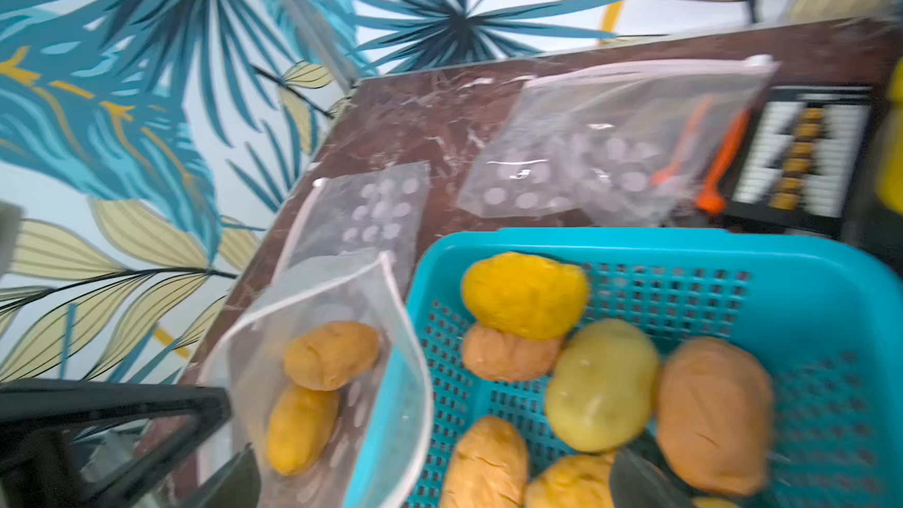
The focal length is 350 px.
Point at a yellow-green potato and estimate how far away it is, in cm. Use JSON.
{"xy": [598, 397], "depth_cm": 23.7}
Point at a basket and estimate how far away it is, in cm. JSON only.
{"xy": [803, 300], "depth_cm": 19.3}
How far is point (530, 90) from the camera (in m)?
0.478
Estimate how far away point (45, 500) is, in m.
0.128
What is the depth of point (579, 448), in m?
0.243
